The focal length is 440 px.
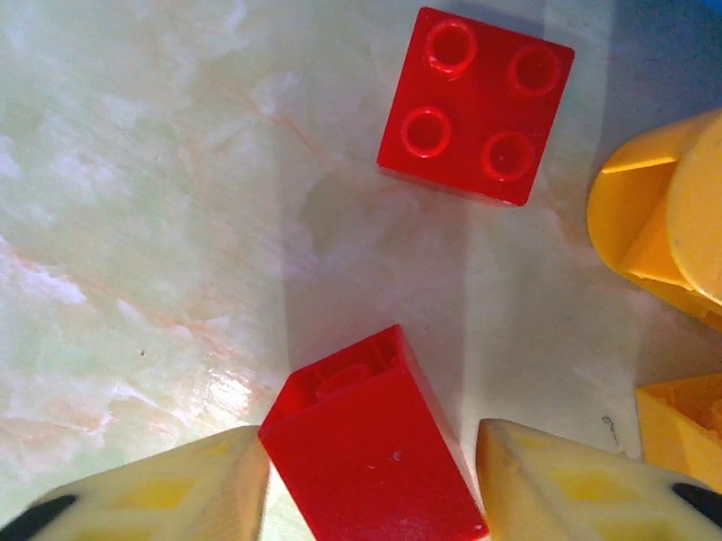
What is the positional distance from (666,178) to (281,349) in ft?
0.319

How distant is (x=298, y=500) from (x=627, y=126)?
109 mm

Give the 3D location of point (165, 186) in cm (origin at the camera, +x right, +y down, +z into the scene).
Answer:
(-5.0, -2.1, 10.9)

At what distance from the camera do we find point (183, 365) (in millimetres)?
115

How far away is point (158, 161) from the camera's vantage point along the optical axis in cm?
10.9

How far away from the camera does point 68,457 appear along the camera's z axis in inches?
4.73

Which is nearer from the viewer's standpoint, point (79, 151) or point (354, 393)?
point (354, 393)

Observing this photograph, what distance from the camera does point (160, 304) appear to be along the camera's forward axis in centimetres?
11.3

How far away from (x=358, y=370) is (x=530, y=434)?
3.5 cm

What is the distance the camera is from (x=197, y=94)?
4.17 inches

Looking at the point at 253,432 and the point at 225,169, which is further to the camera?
the point at 225,169

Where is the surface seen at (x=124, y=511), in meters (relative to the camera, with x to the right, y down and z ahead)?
(-0.034, 0.034, 0.062)

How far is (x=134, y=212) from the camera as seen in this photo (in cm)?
11.0

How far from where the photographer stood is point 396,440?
0.077 m

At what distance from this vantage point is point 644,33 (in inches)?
3.94

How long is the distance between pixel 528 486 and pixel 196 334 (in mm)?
85
